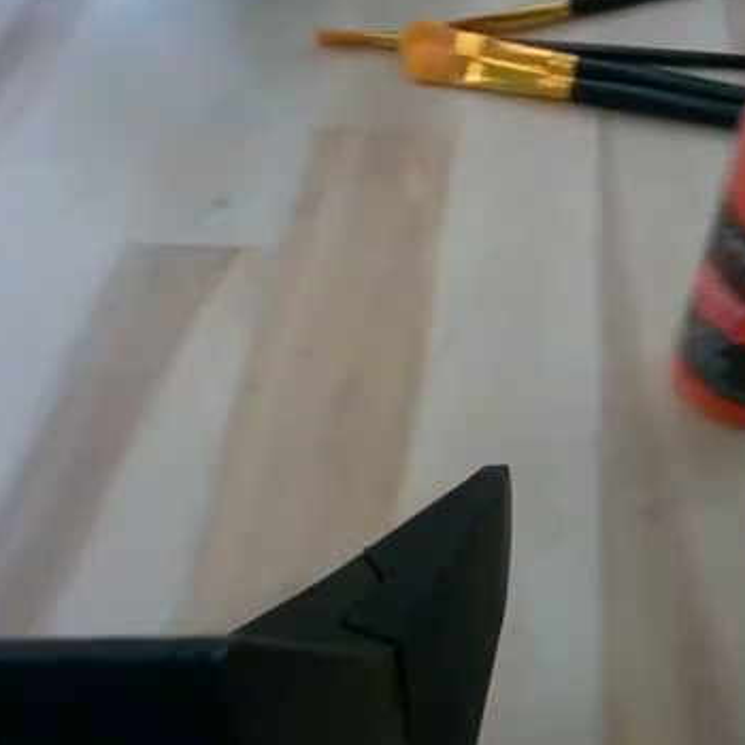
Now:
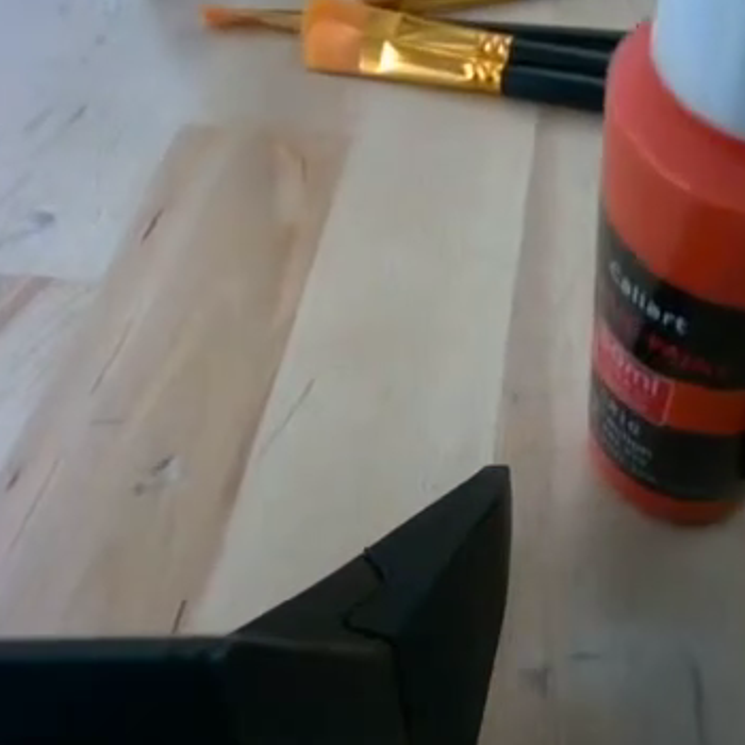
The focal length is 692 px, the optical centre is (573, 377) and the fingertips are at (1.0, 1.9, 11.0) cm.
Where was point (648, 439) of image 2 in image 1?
[729, 354]
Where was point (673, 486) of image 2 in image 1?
[742, 394]
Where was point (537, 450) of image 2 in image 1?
[631, 371]
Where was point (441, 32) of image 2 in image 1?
[516, 51]
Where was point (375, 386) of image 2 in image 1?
[506, 326]
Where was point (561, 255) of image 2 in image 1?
[630, 229]
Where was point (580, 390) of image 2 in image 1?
[664, 325]
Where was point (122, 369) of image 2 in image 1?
[311, 314]
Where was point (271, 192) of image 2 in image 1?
[399, 182]
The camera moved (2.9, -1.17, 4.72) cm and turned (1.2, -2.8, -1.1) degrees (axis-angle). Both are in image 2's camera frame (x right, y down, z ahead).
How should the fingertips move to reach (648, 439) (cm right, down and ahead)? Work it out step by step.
Same point in image 1: (729, 354)
Lens distortion: small
Corrected for the turn = (729, 354) rotated by (-1.2, 2.8, 1.1) degrees = (765, 372)
Parallax in x = 765 - 648 = 117 px
Pixels from centre = 765 - 573 = 192 px
Depth = (focal length * move right - pixels from centre * move ahead) / parallax = (692 * 2.9 - 192 * 4.72) / 117 = (2006.8 - 906.24) / 117 = 1100.56 / 117 = 9.4 cm
Right of the camera = (x - centre x) * depth / focal length = (648 - 573) * 9.4 / 692 = 1.0 cm
Down from the camera = (y - centre y) * depth / focal length = (439 - 377) * 9.4 / 692 = 0.8 cm
From the fingertips = (right, down, depth) - fingertips = (1.0, 0.8, 9.4) - (1.0, 1.9, 11.0) = (0.0, -1.1, -1.6) cm
Would the fingertips close on that exact spot? maybe
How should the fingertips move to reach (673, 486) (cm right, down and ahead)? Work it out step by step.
Same point in image 1: (742, 394)
Lens distortion: small
Corrected for the turn = (742, 394) rotated by (-1.2, 2.8, 1.1) degrees = (778, 412)
Parallax in x = 778 - 673 = 105 px
Pixels from centre = 778 - 573 = 205 px
Depth = (focal length * move right - pixels from centre * move ahead) / parallax = (692 * 2.9 - 205 * 4.72) / 105 = (2006.8 - 967.6) / 105 = 1039.2 / 105 = 9.9 cm
Right of the camera = (x - centre x) * depth / focal length = (673 - 573) * 9.9 / 692 = 1.4 cm
Down from the camera = (y - centre y) * depth / focal length = (486 - 377) * 9.9 / 692 = 1.6 cm
From the fingertips = (right, down, depth) - fingertips = (1.4, 1.6, 9.9) - (1.0, 1.9, 11.0) = (0.4, -0.3, -1.1) cm
Would the fingertips close on that exact spot? yes
